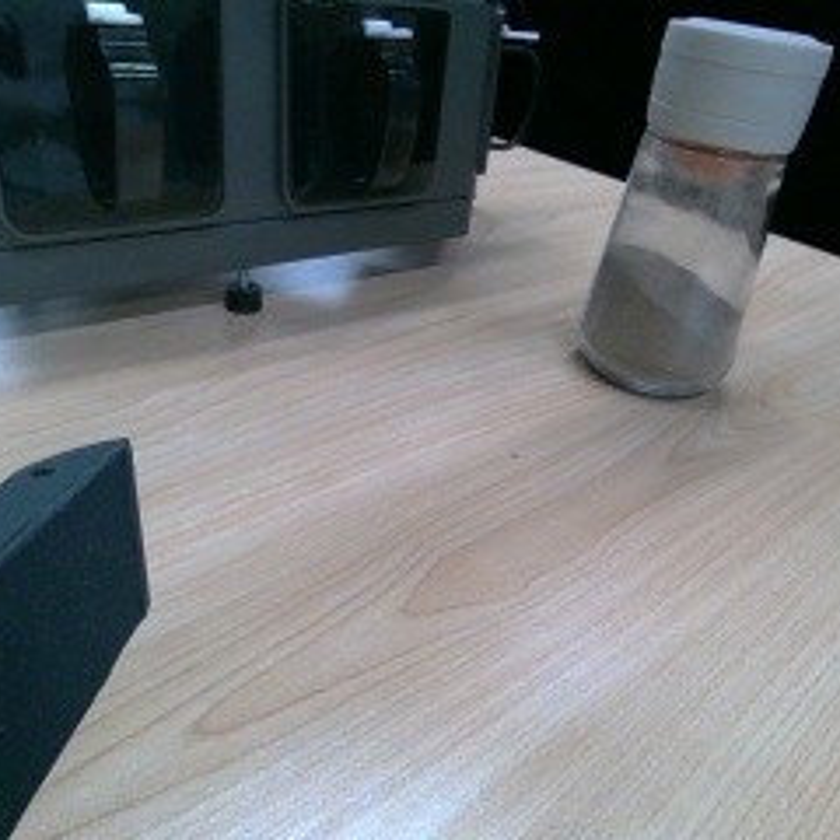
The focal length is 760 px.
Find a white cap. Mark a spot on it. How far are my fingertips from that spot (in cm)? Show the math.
Where the fingertips would meet: pixel (502, 464), depth ≈ 11.2 cm
White cap: pixel (736, 85), depth ≈ 26.2 cm
Ahead = object depth − fingertip depth = 26.2 − 11.2 = 15.0 cm
Right of the fingertips ≈ 9.6 cm
Down from the fingertips ≈ -12.3 cm
Distance = √(ahead² + right² + down²) = √(15.0² + 9.6² + (-12.3)²) = 21.6 cm
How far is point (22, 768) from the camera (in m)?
0.070
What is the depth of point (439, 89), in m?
0.350
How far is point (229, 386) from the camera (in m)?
0.290
